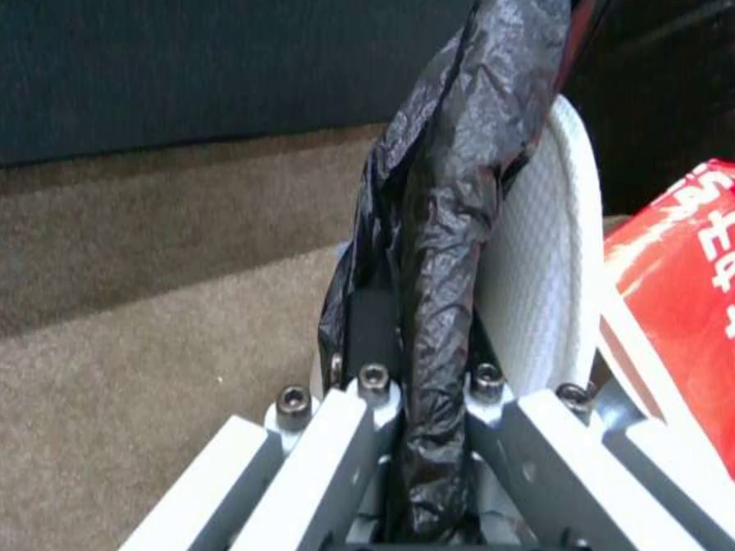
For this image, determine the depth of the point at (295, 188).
Roughly 0.559 meters
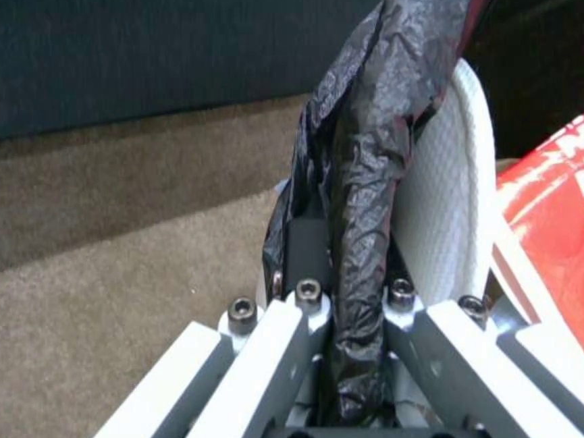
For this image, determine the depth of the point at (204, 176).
Roughly 0.540 meters
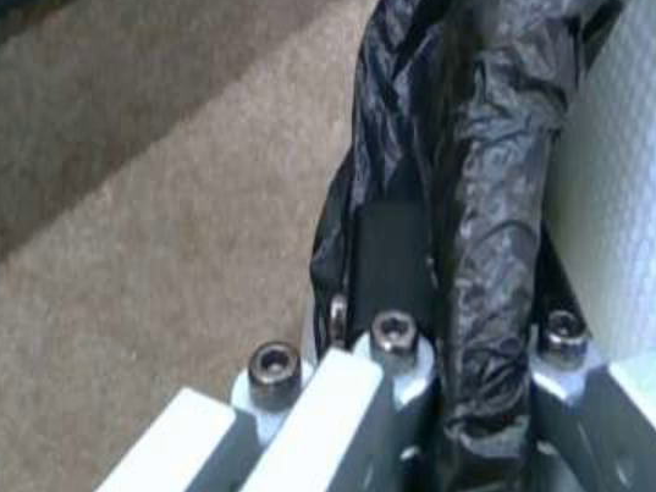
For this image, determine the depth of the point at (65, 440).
Roughly 0.418 meters
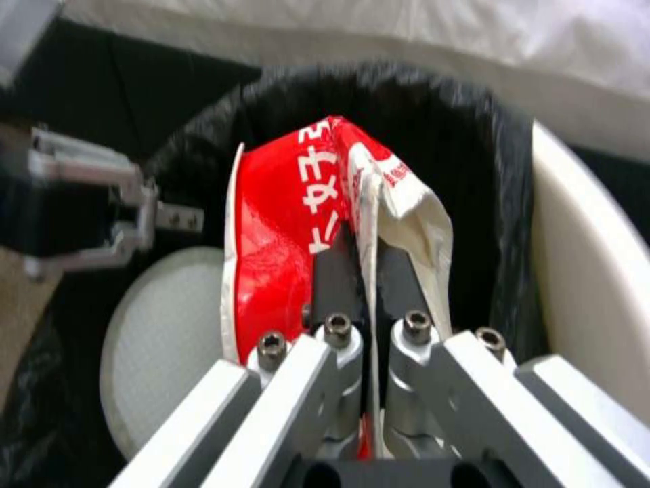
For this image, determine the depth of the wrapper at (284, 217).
Roughly 0.144 meters
